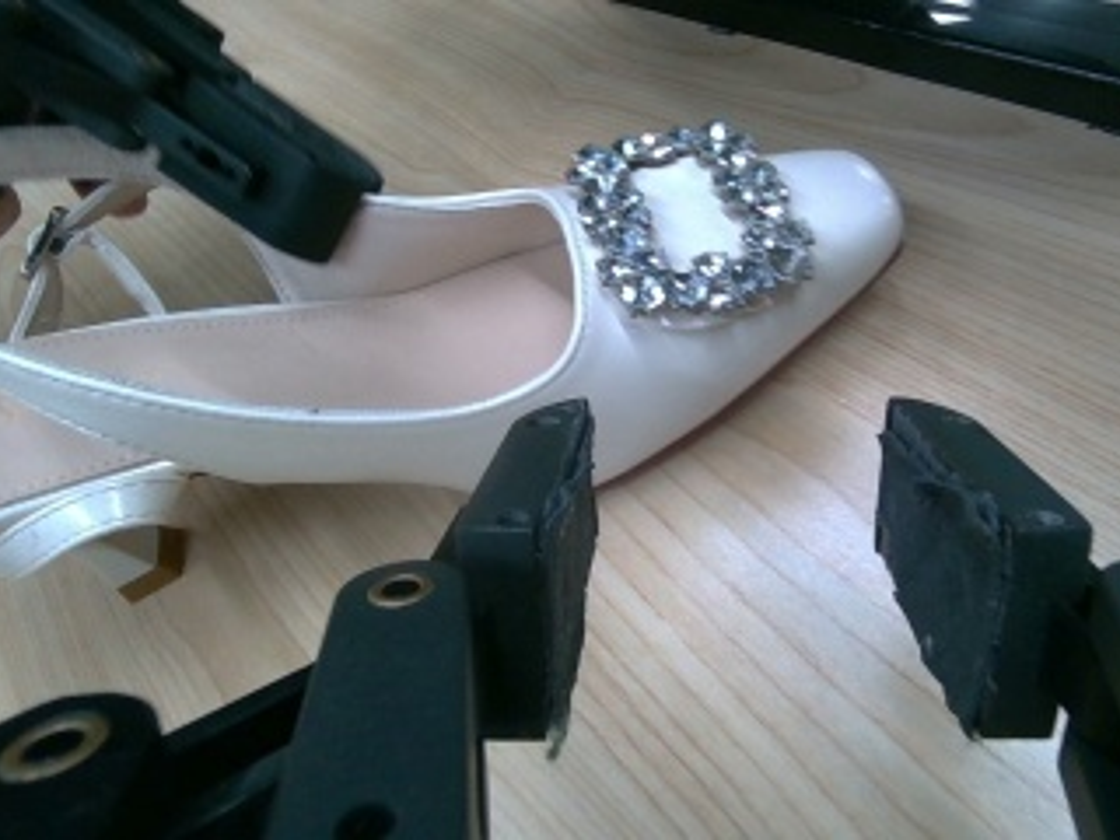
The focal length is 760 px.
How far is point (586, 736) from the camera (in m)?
0.145
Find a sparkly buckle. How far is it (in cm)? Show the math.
Position in the image: (726, 285)
Edge pixels: (602, 249), (785, 190)
Apparent size = √((785 - 602)² + (249 - 190)²) = 192 px
Real size ≈ 4.0 cm
Depth = focal length · real size / apparent size = 760 · 4.0 / 192 = 15.8 cm
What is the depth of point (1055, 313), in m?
0.163
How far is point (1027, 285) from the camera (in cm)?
16.8
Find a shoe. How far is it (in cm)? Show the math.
Position in the image: (495, 306)
Edge pixels: (378, 199), (444, 485)
Apparent size = √((444 - 378)² + (485 - 199)²) = 294 px
Real size ≈ 6.5 cm
Depth = focal length · real size / apparent size = 760 · 6.5 / 294 = 16.8 cm
